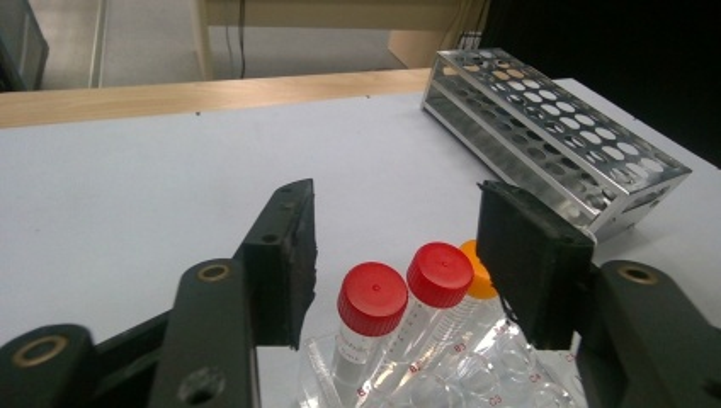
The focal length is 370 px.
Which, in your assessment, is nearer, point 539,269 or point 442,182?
point 539,269

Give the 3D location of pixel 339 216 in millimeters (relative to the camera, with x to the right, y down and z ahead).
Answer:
(-18, 10, 308)

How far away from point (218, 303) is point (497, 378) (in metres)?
0.143

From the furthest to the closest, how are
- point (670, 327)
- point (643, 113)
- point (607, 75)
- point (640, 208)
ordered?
1. point (607, 75)
2. point (643, 113)
3. point (640, 208)
4. point (670, 327)

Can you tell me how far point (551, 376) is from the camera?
0.544 feet

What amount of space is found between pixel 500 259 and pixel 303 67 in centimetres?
216.9

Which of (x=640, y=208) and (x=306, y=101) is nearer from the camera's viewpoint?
(x=640, y=208)

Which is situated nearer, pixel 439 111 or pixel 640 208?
pixel 640 208

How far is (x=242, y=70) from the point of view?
6.188 feet

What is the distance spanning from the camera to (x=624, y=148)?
0.320 m

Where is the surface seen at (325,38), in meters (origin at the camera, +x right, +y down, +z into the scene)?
(-0.230, -1.099, 2.436)

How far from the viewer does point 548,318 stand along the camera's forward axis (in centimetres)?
7.8

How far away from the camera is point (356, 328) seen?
0.365 ft

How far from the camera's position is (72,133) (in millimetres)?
325

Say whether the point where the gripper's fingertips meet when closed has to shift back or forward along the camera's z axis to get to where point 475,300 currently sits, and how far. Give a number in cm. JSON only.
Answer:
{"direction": "forward", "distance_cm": 2.6}

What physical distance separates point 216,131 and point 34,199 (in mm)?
151

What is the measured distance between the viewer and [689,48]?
3.134 feet

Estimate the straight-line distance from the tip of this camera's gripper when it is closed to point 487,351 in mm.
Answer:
99

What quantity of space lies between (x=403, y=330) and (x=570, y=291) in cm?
7.9

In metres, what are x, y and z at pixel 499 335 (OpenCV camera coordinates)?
(0.066, 0.062, 0.174)

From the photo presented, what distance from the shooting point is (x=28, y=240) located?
24.3 cm

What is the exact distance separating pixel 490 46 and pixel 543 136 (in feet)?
4.407

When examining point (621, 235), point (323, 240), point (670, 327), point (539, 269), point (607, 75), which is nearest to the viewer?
point (670, 327)

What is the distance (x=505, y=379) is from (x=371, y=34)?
9.090ft

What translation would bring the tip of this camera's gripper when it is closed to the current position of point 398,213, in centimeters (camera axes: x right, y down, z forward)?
(2.3, 0.6, 21.1)

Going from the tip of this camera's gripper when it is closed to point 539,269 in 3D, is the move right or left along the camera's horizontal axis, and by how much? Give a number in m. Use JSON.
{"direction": "right", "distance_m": 0.028}

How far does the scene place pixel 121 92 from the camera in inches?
16.46
